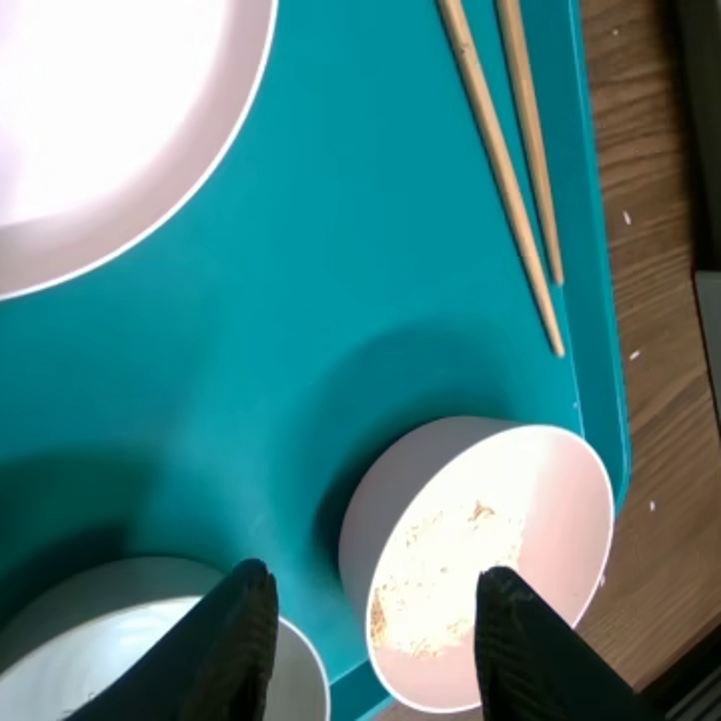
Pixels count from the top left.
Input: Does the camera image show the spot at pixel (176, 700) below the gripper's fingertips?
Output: Yes.
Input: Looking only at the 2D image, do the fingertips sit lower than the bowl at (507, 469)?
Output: Yes.
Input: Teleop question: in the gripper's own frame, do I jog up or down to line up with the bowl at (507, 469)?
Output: Move down.
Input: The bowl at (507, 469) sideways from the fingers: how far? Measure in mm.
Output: It's 56 millimetres to the right.
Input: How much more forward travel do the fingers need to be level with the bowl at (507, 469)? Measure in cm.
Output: I'd say 16.0 centimetres.
